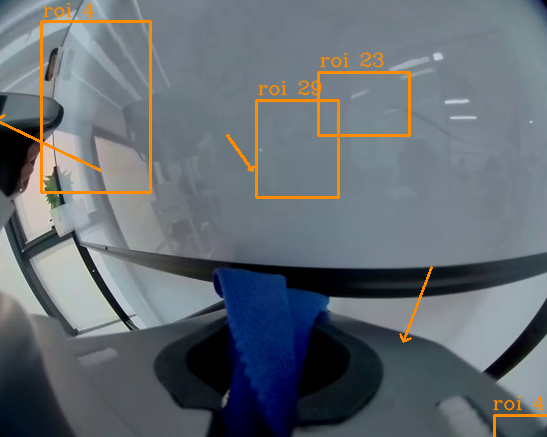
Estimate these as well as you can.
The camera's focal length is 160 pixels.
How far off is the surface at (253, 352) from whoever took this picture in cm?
5.9

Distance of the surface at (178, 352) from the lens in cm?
4.5

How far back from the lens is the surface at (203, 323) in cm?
7.0

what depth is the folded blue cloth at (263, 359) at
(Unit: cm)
5.8

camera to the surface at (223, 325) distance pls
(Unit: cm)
7.1

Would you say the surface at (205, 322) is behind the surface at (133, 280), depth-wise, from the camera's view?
no

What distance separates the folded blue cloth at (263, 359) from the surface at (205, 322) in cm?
3.7

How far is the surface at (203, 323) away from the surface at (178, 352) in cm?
2.5

